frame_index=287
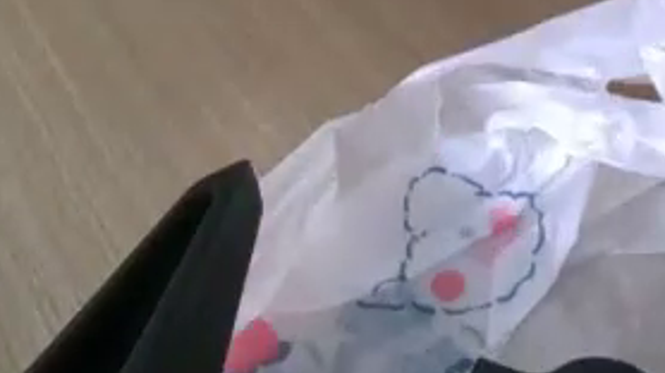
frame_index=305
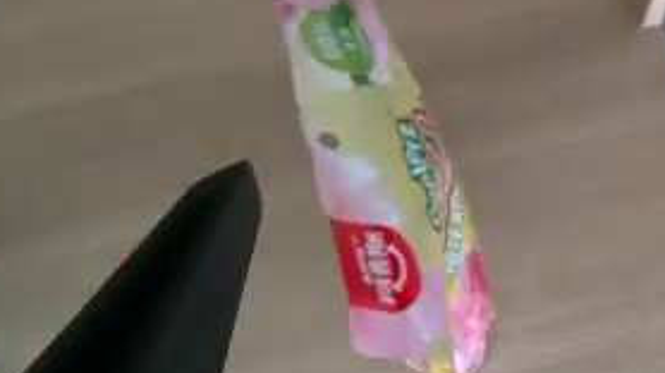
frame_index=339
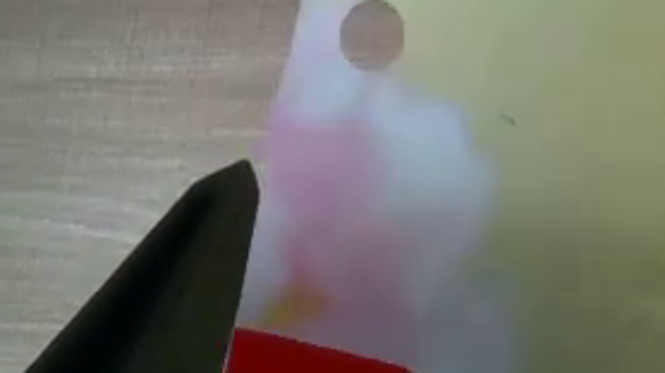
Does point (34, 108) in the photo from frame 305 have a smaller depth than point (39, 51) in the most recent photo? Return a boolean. false
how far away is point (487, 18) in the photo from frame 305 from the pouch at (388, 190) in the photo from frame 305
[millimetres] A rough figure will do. 297 mm
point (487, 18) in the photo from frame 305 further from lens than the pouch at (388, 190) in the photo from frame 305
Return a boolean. true
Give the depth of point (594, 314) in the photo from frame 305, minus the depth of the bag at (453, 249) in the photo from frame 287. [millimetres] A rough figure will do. 133 mm
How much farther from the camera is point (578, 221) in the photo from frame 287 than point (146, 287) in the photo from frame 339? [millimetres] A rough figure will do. 208 mm
